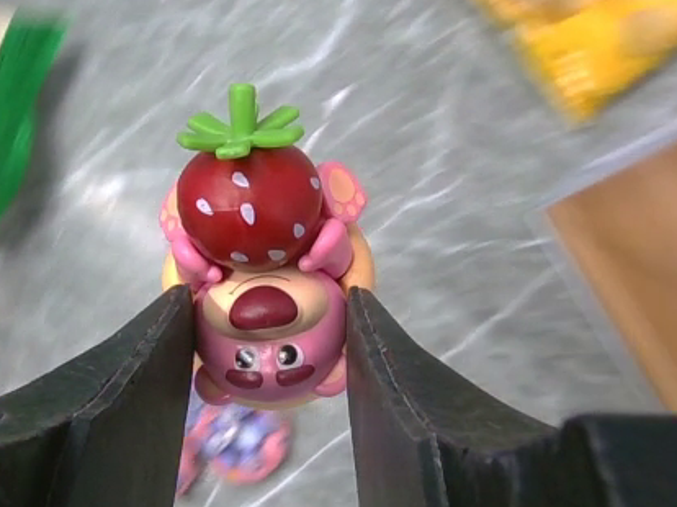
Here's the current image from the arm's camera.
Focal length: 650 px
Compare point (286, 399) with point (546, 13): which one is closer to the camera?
point (286, 399)
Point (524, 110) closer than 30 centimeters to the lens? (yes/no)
No.
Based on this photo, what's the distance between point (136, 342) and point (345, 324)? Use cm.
5
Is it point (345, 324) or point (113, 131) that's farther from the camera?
point (113, 131)
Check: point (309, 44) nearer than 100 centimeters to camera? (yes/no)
Yes.
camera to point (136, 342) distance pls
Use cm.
10
